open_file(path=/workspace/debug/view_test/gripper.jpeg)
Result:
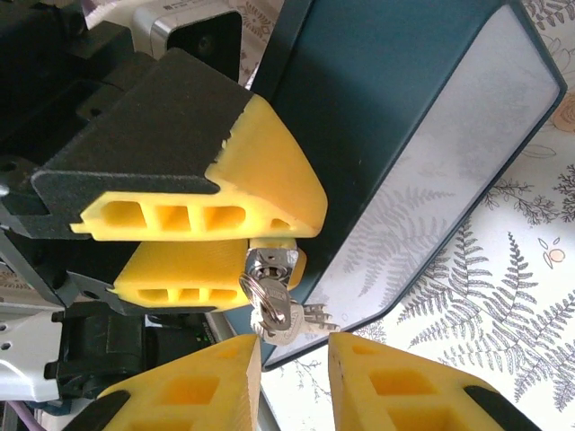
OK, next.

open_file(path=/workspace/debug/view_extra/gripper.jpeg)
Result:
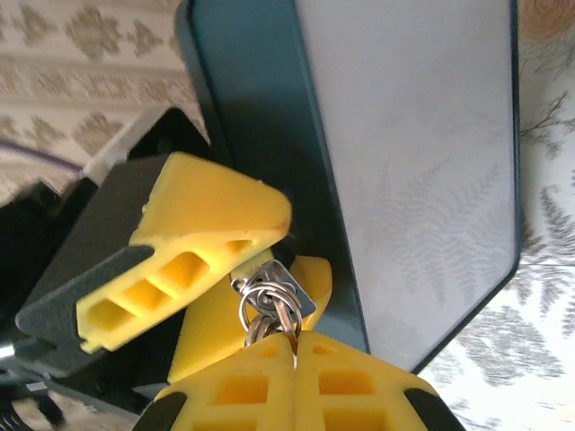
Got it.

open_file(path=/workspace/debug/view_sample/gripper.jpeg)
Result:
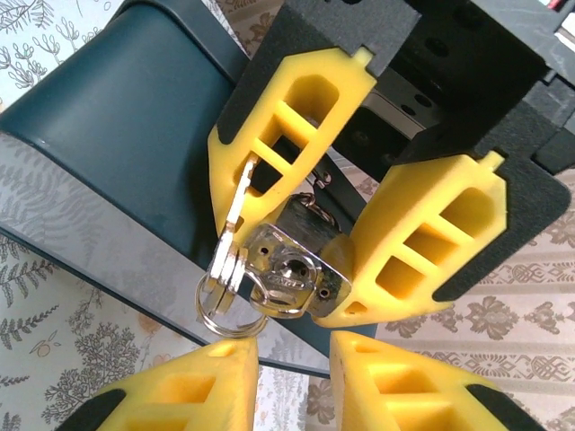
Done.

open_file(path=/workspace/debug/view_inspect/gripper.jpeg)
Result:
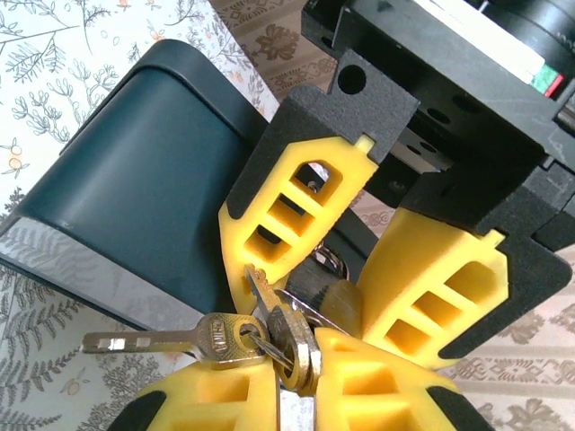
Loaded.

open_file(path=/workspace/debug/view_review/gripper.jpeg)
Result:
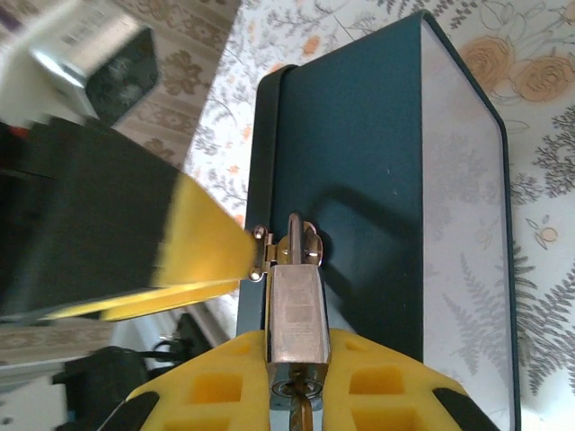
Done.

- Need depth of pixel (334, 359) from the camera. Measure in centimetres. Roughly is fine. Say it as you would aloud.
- Seven centimetres
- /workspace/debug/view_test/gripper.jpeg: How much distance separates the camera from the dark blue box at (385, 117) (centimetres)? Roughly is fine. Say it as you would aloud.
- Eleven centimetres
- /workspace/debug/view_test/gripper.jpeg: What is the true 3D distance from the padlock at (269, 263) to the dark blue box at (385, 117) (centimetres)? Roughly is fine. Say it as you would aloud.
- Six centimetres
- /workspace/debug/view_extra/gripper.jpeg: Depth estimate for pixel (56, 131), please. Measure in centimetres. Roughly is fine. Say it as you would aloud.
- Forty-nine centimetres
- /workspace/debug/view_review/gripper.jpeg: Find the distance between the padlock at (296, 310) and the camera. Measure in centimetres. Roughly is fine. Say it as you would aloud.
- Eight centimetres
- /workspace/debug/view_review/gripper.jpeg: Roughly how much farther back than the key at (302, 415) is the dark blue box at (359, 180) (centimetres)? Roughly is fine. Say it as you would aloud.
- Four centimetres
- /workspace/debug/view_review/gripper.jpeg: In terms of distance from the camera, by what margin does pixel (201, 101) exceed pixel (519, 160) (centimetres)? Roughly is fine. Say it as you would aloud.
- Thirty-seven centimetres
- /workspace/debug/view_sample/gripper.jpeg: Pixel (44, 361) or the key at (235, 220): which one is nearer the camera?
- The key at (235, 220)
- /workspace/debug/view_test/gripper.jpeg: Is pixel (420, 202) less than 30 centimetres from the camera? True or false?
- True
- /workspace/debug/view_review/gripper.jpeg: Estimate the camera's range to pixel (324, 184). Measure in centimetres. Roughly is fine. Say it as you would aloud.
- Twelve centimetres
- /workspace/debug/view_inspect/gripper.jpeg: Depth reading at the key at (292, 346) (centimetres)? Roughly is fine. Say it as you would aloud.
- Seven centimetres
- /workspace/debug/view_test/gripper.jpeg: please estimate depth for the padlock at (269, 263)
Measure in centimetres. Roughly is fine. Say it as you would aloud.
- Ten centimetres
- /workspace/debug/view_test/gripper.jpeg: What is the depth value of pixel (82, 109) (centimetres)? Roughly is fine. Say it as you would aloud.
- Nine centimetres
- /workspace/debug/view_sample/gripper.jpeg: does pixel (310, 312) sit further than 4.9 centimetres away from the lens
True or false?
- True
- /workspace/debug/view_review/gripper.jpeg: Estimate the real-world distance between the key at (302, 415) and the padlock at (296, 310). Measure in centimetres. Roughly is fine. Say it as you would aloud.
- Two centimetres
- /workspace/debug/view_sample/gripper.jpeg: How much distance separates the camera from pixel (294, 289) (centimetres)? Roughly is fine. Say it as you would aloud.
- Nine centimetres
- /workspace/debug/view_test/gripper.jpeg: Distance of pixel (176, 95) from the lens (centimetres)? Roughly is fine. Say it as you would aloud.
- Nine centimetres
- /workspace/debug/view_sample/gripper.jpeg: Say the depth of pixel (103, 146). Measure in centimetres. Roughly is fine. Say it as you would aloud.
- Nine centimetres
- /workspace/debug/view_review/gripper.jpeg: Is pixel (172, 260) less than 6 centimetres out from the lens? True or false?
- False
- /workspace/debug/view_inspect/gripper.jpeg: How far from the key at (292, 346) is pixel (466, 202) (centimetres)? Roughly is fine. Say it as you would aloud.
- Six centimetres
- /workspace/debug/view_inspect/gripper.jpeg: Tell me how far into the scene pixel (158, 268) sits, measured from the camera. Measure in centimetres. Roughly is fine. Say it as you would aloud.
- Ten centimetres
